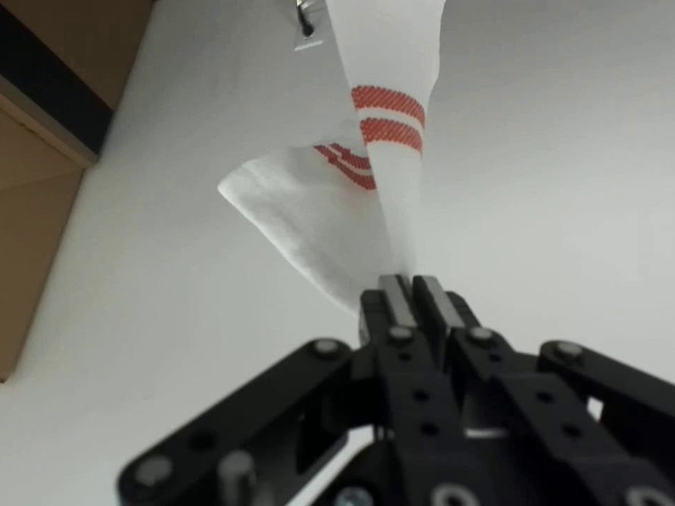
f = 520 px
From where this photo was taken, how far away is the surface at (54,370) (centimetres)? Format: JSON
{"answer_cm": 101.9}
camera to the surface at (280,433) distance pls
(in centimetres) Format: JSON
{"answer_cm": 10.0}
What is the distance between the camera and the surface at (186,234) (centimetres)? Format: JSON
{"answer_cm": 104.4}
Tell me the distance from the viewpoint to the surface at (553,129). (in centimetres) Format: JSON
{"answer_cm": 81.9}
